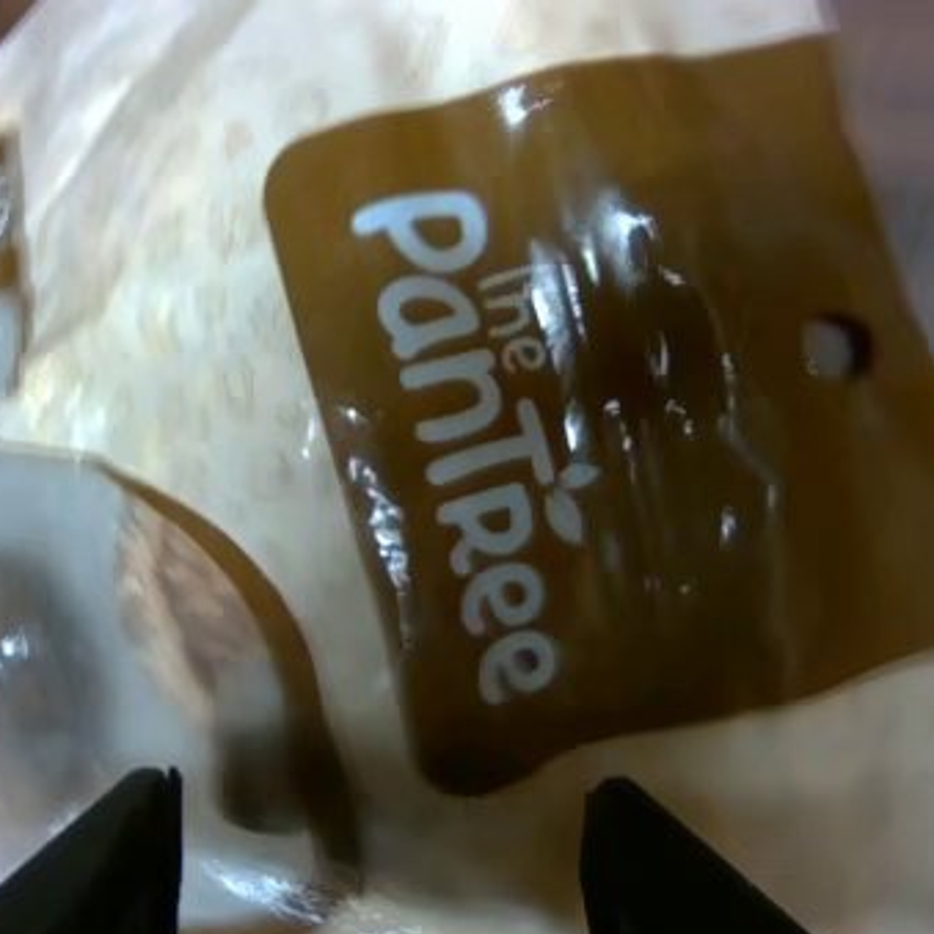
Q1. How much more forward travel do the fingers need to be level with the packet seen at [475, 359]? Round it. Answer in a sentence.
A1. The approach depth from the fingertips to the packet seen at [475, 359] is about 3 centimeters.

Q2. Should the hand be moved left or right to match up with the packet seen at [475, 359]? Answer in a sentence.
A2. Aligning the TCP with the packet seen at [475, 359] requires a shift to the right.

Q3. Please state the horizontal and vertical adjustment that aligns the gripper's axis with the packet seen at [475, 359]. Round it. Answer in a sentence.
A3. Aligning the claw with the packet seen at [475, 359] in the gripper's frame takes 1 centimeter to the right and 4 centimeters up.

